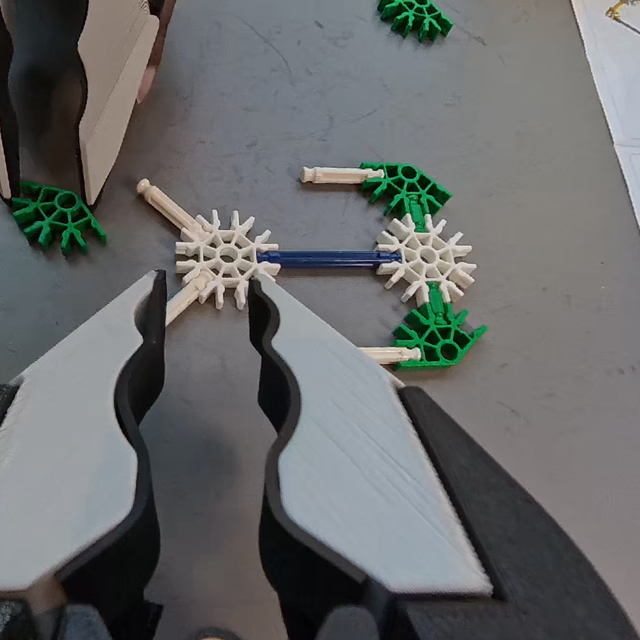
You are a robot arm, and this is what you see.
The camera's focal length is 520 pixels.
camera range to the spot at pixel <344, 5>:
26.1 cm.
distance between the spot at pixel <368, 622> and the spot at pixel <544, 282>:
19.1 cm.
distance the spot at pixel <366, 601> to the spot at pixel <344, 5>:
26.8 cm.
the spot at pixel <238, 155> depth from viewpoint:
21.0 cm.
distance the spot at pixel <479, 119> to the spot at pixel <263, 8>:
11.0 cm.
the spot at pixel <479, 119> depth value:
25.5 cm.
